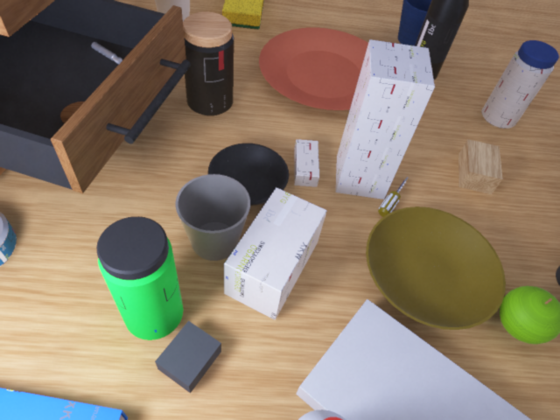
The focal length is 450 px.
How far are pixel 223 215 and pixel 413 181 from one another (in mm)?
296

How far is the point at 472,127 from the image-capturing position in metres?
0.77

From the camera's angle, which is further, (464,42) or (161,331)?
(464,42)

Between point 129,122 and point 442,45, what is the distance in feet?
1.80

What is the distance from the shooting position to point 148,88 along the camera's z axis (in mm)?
555

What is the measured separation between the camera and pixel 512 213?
66.0cm

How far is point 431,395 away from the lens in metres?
0.46

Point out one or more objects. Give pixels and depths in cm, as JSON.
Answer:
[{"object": "box", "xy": [306, 163], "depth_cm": 65.0}, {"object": "jar", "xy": [209, 63], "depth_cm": 64.0}]

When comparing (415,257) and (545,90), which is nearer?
(415,257)

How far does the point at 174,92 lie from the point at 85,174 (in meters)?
0.32

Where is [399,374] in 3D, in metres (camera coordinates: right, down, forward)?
(0.126, 0.173, 0.474)

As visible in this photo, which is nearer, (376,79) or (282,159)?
(376,79)

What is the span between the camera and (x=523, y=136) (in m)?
0.77

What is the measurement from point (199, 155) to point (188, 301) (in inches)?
9.33

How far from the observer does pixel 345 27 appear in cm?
92.1

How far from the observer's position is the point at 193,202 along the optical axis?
555 mm

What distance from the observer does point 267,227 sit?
51.5cm

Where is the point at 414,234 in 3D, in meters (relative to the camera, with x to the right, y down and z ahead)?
(0.182, 0.033, 0.607)
